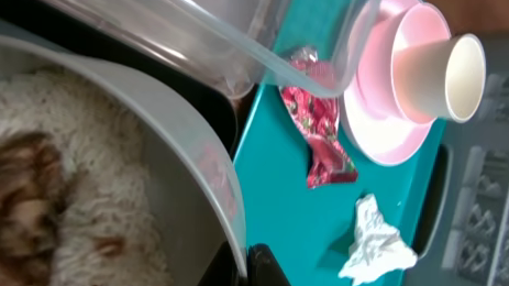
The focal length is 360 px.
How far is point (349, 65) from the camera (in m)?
0.205
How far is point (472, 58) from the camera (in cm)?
31.9
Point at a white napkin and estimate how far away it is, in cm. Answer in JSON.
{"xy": [382, 255], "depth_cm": 37.3}
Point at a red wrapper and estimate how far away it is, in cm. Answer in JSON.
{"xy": [313, 110], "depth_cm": 30.8}
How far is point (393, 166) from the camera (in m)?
0.430
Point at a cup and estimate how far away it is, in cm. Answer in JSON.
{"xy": [438, 66], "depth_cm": 30.2}
